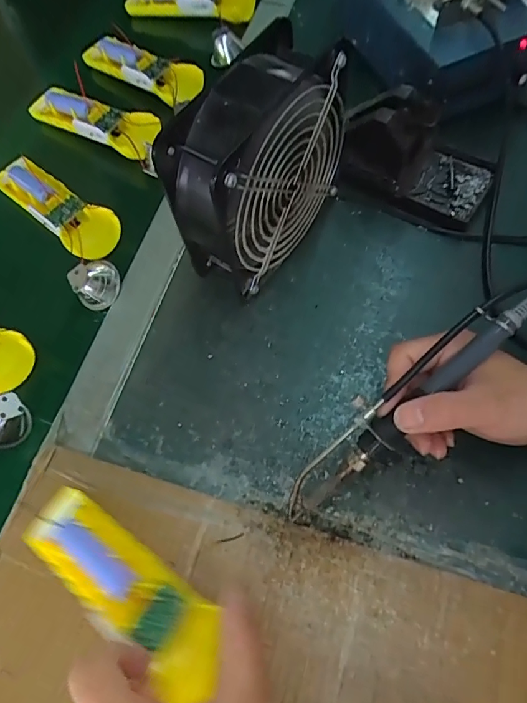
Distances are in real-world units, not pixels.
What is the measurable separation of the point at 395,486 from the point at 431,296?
6.13 inches

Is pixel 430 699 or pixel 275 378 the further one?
pixel 275 378

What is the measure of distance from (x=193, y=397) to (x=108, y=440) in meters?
0.070

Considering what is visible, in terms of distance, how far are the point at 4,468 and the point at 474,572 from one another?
1.133 ft

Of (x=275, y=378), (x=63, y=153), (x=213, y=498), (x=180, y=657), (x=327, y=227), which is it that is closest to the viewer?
(x=180, y=657)

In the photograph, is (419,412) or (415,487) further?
(415,487)

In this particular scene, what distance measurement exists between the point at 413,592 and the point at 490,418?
4.77 inches

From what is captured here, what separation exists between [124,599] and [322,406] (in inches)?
7.18

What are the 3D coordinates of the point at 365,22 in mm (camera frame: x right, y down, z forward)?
(70, -227, 327)

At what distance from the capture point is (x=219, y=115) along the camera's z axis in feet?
0.897

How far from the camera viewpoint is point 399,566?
1.001ft

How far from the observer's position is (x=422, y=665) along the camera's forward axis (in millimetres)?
280

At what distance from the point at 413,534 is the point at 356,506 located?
0.134 ft

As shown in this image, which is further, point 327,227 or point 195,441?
point 327,227

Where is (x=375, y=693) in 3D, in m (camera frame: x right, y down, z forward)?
(0.066, 0.200, 0.277)

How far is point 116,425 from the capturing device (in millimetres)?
358

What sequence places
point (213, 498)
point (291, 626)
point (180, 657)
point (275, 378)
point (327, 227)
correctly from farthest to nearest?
point (327, 227) > point (275, 378) > point (213, 498) > point (291, 626) > point (180, 657)

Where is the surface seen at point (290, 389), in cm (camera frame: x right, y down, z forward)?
(2.1, 2.9, 36.5)

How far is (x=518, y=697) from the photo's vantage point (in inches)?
10.54

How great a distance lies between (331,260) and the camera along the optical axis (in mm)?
406

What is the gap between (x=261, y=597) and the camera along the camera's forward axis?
0.303 meters

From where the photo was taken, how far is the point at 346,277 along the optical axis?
404 millimetres

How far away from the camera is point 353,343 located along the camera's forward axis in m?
0.377
